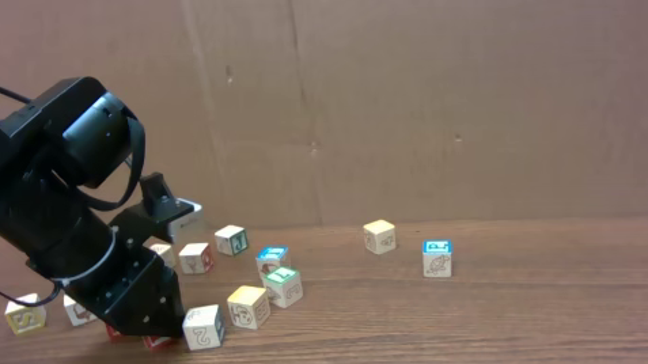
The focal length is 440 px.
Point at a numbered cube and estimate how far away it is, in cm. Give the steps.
Position in the image: (436, 249)
Opposite edges: (437, 241), (437, 276)
Apparent size = 276 − 241 = 35 px
Real size ≈ 3.8 cm
Depth = focal length × real size / apparent size = 440 × 3.8 / 35 = 47.8 cm
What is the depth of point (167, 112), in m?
0.640
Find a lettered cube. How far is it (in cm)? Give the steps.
Position in the image: (379, 230)
Opposite edges: (378, 220), (381, 253)
Apparent size = √((381 − 378)² + (253 − 220)²) = 33 px
Real size ≈ 4.1 cm
Depth = focal length × real size / apparent size = 440 × 4.1 / 33 = 54.7 cm
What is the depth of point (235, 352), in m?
0.413
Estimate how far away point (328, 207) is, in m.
0.647
